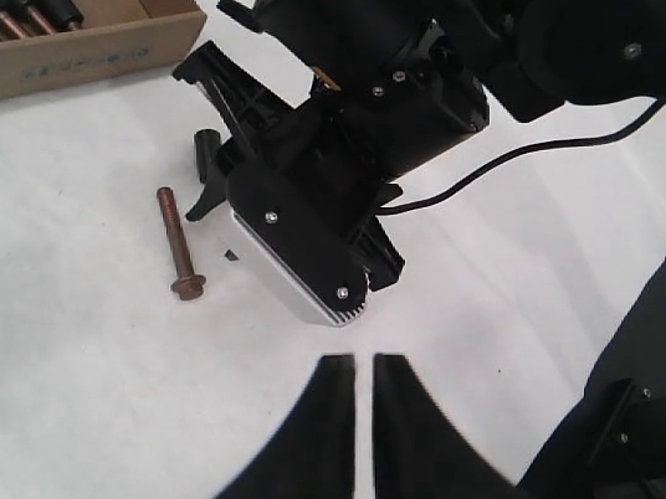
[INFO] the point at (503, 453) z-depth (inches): 18
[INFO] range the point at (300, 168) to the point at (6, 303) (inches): 7
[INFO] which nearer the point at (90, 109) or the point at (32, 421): point at (32, 421)
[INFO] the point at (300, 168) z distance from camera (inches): 10
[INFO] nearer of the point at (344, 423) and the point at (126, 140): point at (344, 423)
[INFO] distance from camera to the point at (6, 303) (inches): 13
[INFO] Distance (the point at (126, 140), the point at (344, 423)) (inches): 13
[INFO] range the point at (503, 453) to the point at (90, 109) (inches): 15
